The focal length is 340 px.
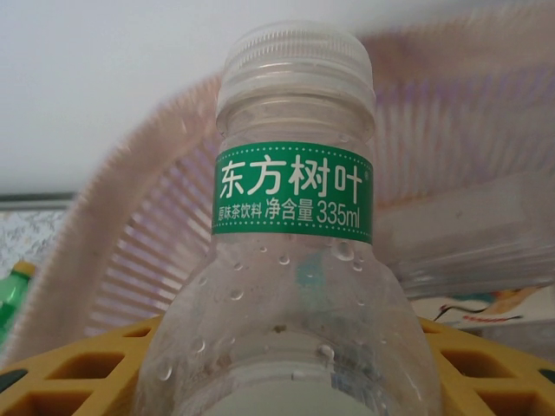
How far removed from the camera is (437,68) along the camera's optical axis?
12.1 cm

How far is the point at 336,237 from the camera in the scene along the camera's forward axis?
6.9 cm

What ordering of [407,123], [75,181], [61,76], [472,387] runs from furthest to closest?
[75,181], [61,76], [407,123], [472,387]

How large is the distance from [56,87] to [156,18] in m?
0.167

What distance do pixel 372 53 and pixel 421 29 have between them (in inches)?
0.66

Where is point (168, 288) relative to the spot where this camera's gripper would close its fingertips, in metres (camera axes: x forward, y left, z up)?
(0.063, 0.051, -0.003)

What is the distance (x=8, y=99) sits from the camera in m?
0.391

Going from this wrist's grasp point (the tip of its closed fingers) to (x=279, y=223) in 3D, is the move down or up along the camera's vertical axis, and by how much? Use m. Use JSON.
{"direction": "up", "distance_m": 0.031}

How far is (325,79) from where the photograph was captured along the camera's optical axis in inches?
3.05

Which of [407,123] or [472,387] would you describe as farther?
[407,123]

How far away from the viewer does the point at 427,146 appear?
0.153m

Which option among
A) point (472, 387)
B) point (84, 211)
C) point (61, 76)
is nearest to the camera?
point (472, 387)

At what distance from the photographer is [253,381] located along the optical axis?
1.97 inches

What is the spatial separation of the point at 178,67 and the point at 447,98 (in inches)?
10.24

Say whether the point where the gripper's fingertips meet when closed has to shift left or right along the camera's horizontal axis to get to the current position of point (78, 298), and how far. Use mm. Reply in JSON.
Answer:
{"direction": "left", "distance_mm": 69}

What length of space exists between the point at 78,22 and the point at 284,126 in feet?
0.991

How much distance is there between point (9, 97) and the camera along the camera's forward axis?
1.272 feet

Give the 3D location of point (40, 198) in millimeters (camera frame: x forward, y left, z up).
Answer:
(633, 446, 16)

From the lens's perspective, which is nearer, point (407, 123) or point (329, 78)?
point (329, 78)

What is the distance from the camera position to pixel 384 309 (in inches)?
2.50

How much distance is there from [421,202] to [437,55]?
3.50 inches

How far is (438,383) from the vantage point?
0.200ft

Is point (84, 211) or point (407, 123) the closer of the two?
point (84, 211)

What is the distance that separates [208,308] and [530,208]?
168mm

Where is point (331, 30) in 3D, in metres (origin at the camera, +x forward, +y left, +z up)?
(0.083, -0.013, 0.043)

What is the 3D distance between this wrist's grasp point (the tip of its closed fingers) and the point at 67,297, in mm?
74

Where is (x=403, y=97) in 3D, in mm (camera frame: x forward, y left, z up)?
(133, -49, 43)
